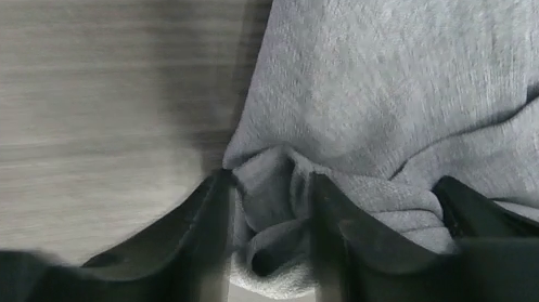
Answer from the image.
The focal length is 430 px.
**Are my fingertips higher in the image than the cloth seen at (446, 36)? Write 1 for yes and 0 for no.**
0

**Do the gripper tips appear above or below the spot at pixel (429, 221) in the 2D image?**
above

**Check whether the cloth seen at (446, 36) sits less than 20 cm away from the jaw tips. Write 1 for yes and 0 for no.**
1

